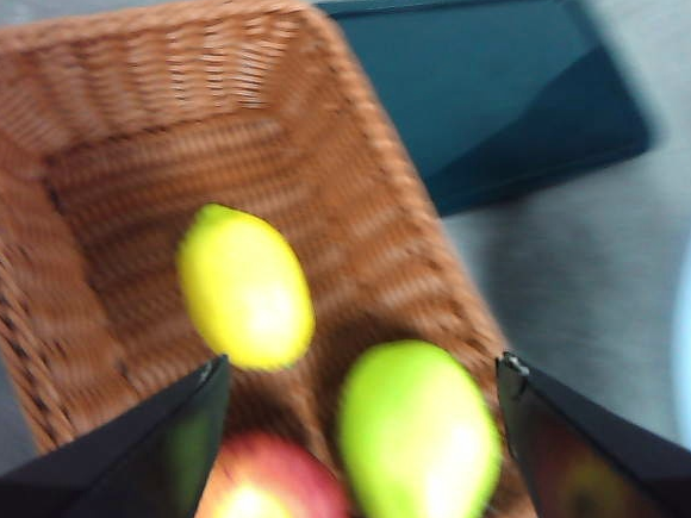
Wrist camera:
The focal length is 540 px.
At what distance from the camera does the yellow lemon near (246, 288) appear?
23.8 cm from the camera.
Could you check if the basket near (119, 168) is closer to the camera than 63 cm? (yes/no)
Yes.
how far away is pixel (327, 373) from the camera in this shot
Close to 29.0 cm.
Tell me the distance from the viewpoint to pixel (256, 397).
Around 27.7 cm.
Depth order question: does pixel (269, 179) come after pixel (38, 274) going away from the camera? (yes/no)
Yes.
